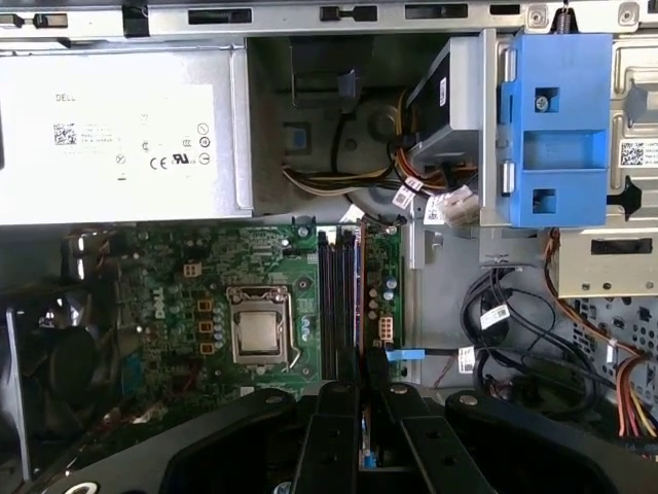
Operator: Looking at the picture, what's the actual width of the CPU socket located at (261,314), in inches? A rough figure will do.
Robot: 2 inches
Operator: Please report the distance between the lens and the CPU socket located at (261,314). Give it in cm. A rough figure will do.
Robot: 34 centimeters
